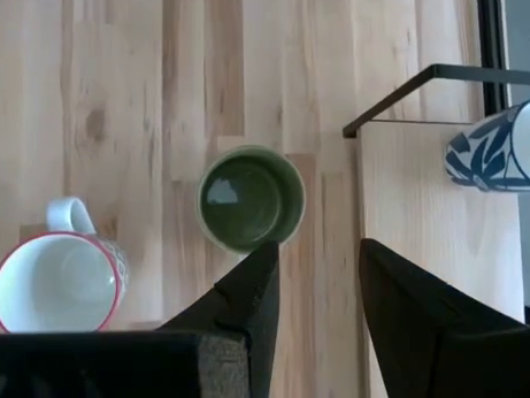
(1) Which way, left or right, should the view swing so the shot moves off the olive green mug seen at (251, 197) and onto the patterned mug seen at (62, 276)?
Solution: Left.
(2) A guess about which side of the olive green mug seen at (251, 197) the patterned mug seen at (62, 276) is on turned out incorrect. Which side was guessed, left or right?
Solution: Right.
